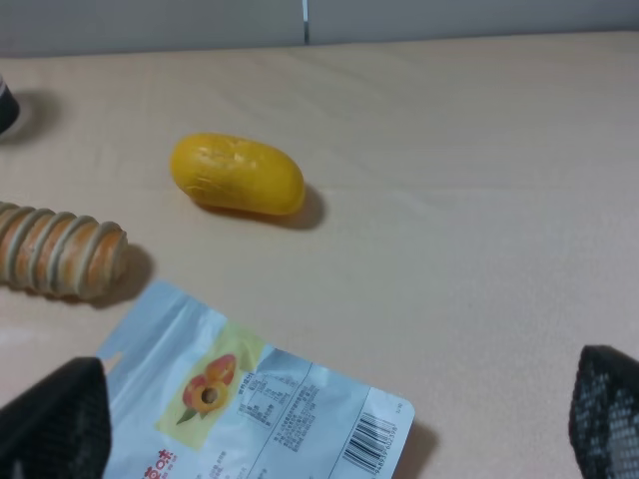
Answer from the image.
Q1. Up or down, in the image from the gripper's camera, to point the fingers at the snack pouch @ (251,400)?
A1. Down

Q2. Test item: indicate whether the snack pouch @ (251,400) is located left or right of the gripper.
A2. Left

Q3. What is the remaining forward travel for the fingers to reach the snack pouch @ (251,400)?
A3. 19.8 cm

